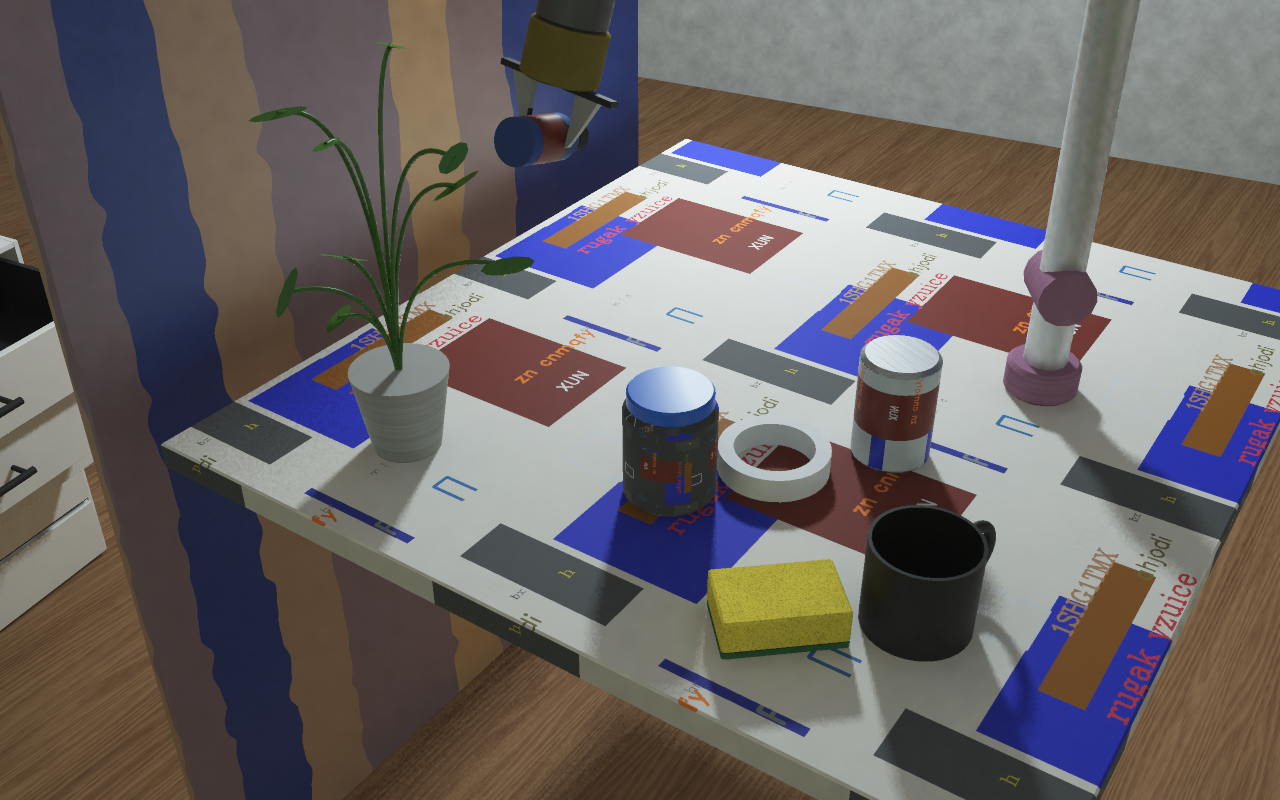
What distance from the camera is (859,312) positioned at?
1465mm

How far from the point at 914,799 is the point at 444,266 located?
572mm

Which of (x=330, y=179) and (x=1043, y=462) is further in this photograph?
(x=330, y=179)

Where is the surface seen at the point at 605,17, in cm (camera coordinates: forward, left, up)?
(112.8, 3.0, 33.1)

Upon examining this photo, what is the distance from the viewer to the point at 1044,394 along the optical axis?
4.243ft

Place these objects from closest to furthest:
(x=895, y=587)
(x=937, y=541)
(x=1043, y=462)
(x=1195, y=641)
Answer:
(x=895, y=587)
(x=937, y=541)
(x=1043, y=462)
(x=1195, y=641)

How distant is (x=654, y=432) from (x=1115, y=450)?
461mm

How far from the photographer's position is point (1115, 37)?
1.11m

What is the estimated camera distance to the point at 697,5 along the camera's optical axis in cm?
414.9

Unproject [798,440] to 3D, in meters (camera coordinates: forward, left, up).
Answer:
(1.235, -0.150, -0.038)

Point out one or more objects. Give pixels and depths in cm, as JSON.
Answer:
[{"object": "can", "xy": [895, 403], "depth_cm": 116.5}]

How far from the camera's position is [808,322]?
56.94 inches

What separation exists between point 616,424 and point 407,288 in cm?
46.7

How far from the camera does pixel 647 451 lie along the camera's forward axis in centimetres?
111.8

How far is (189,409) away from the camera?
4.562 feet

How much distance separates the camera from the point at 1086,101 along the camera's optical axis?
114.8 cm

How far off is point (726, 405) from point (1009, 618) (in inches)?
14.76

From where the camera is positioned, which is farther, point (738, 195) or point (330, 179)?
point (738, 195)
